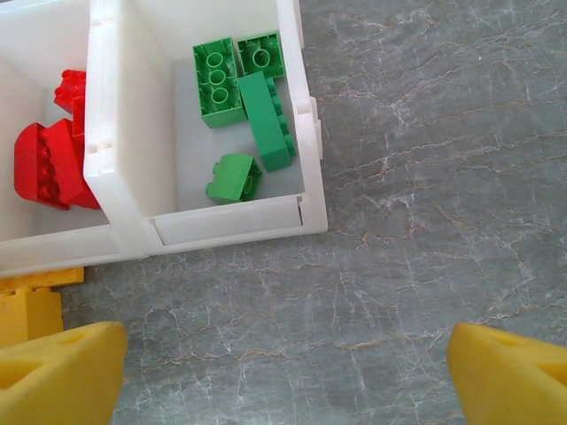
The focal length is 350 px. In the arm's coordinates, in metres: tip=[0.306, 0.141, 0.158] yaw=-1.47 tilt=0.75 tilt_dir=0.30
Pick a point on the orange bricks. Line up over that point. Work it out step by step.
Orange bricks: at (31, 305)
Where the gripper would land: (326, 321)
Error right in the image ≈ -0.198 m
Error up in the image ≈ 0.009 m
Image right, in the arm's axes = (cos(yaw), sin(yaw)) = (cos(-1.47), sin(-1.47)) = (0.101, -0.995)
Image up, in the arm's axes = (-sin(yaw), cos(yaw)) = (0.995, 0.101)
Move = error right · image right + error up · image up = -0.198 · (0.101, -0.995) + 0.009 · (0.995, 0.101) = (-0.011, 0.198) m
New position = tip + move = (0.306, 0.141) + (-0.011, 0.198) = (0.295, 0.339) m
Distance to move = √((-0.011)² + 0.198²) = 0.198 m
Lined up before moving (within 0.02 m)? 0.198 ≥ 0.02, so no
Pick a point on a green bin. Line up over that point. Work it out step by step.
Green bin: at (235, 220)
Where the gripper would land: (326, 321)
Error right in the image ≈ -0.051 m
Error up in the image ≈ 0.060 m
Image right, in the arm's axes = (cos(yaw), sin(yaw)) = (cos(-1.47), sin(-1.47)) = (0.101, -0.995)
Image up, in the arm's axes = (-sin(yaw), cos(yaw)) = (0.995, 0.101)
Move = error right · image right + error up · image up = -0.051 · (0.101, -0.995) + 0.060 · (0.995, 0.101) = (0.055, 0.057) m
New position = tip + move = (0.306, 0.141) + (0.055, 0.057) = (0.361, 0.198) m
Distance to move = √(0.055² + 0.057²) = 0.079 m
Lined up before moving (within 0.02 m)? 0.079 ≥ 0.02, so no
